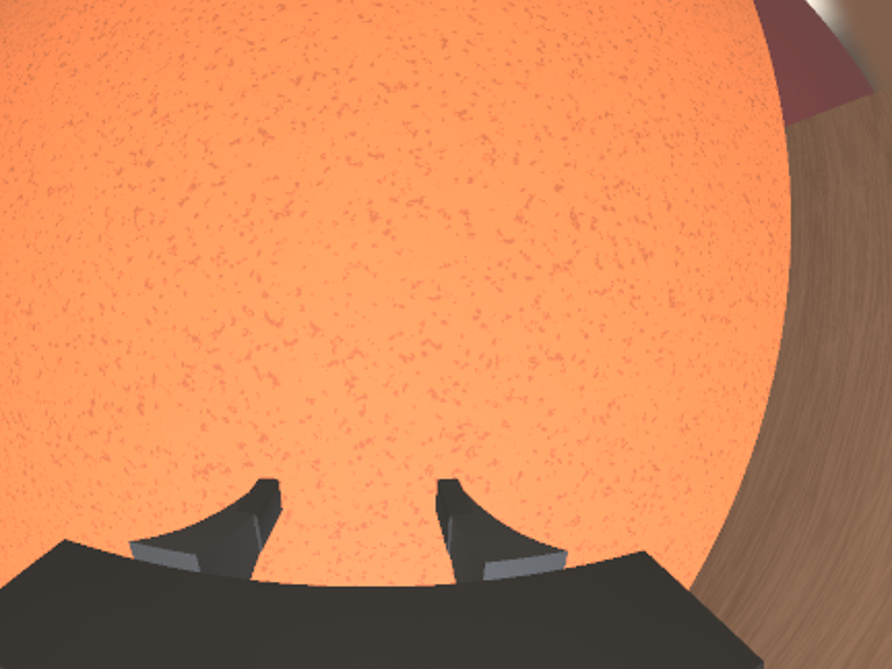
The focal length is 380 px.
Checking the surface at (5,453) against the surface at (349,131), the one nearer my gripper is the surface at (349,131).
